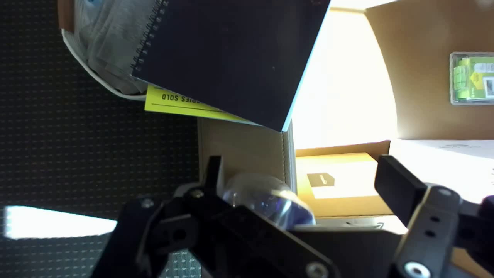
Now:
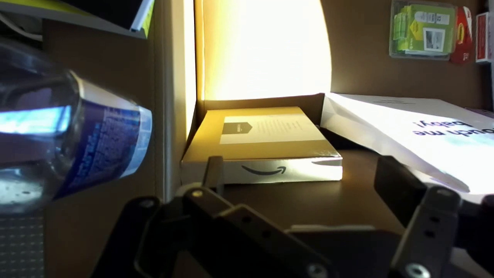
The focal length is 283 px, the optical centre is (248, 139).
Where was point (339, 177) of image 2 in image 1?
hidden
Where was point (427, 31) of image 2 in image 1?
[487, 80]
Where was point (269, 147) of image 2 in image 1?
[362, 202]
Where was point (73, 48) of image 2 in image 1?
[223, 138]
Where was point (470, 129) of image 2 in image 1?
out of view
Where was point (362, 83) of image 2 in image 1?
[426, 129]
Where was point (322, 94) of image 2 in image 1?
[388, 141]
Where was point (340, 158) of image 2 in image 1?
hidden
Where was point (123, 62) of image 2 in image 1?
[260, 147]
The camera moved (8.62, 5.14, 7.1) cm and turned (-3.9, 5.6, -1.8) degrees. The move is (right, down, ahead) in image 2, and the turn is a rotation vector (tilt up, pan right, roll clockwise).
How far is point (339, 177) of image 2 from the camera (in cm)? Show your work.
Match in image 1: hidden, so can't triangulate
Depth: about 29.3 cm
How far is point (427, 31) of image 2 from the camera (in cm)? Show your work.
Match in image 1: (487, 80)
Lens distortion: small
Corrected for the turn = (487, 80) rotated by (3.9, -5.6, 1.8) degrees = (448, 71)
Parallax in y = 71 - 31 = 40 px
Pixels from centre = 71 - 139 = -68 px
Depth = (focal length * move down - pixels from centre * move ahead) / parallax = (283 * 5.14 - (-68) * 7.1) / 40 = (1454.62 - (-482.8)) / 40 = 1937.42 / 40 = 48.4 cm
